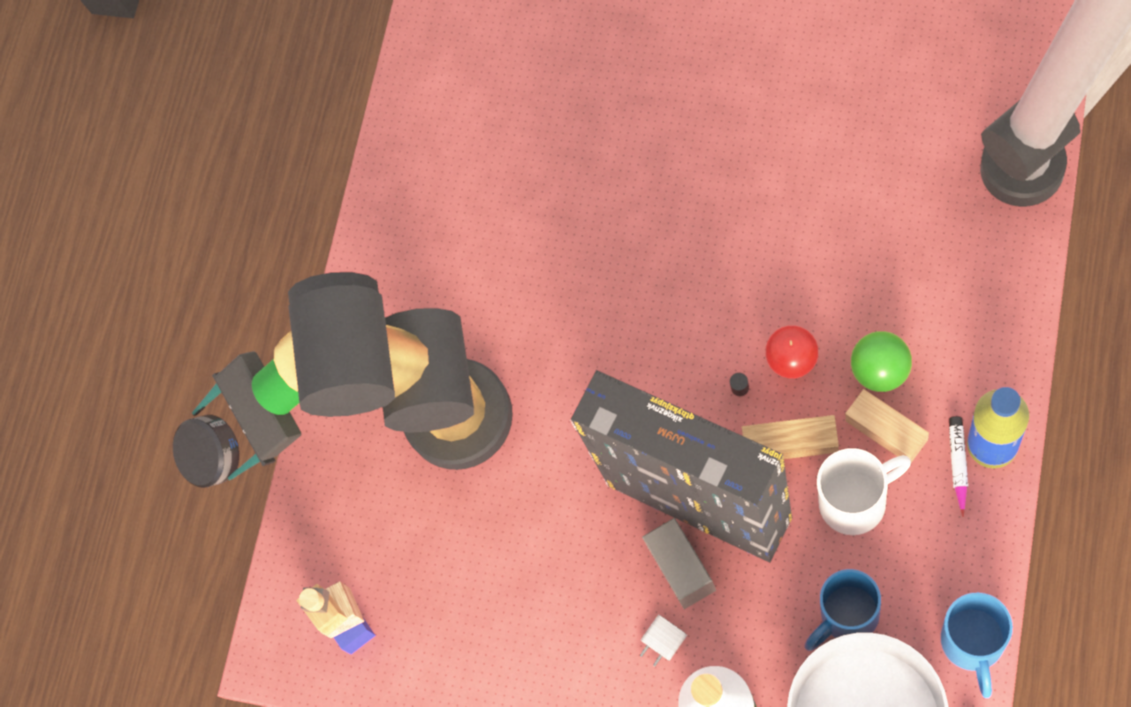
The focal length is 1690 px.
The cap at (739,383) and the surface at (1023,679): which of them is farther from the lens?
The surface at (1023,679).

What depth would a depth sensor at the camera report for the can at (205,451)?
Approximately 202 centimeters.

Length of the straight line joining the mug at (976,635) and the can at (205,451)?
Approximately 92 centimeters.

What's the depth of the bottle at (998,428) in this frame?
Approximately 183 centimeters.

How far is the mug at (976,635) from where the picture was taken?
Approximately 190 centimeters.

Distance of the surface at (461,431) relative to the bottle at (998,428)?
Approximately 62 centimeters.

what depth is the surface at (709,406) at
Approximately 204 centimeters.

